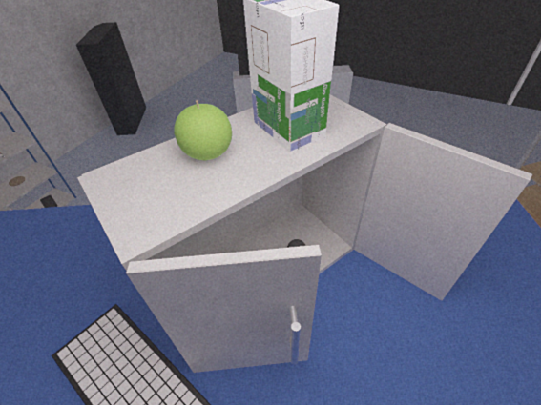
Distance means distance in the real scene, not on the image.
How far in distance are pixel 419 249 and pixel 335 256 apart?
176 millimetres

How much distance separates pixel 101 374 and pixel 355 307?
0.471m

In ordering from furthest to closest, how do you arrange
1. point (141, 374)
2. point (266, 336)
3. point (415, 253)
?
1. point (415, 253)
2. point (141, 374)
3. point (266, 336)

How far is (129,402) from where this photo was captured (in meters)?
0.509

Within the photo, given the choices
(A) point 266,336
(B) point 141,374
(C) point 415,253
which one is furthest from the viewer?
(C) point 415,253

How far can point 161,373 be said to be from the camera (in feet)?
1.767

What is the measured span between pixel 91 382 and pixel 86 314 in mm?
146

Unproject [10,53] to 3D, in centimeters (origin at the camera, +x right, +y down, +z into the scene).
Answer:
(-163.1, -93.2, 208.4)

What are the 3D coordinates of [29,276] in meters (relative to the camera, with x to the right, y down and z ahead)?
(-0.526, 0.163, 0.709)

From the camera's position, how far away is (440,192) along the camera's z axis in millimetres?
493

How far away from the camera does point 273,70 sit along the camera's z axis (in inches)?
15.90

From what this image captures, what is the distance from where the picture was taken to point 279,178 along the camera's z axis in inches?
16.43

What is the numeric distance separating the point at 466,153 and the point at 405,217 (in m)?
0.163

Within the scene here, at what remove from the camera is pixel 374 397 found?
0.511 metres

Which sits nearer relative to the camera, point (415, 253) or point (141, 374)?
point (141, 374)

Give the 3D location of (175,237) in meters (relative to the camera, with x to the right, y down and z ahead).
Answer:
(-0.105, 0.040, 0.358)

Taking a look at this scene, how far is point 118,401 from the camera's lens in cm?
51.1

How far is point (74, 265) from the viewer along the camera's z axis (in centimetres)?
72.5

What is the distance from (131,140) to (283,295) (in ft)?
8.693

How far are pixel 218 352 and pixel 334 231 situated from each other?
0.376 metres

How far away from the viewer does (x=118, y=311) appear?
0.626 m
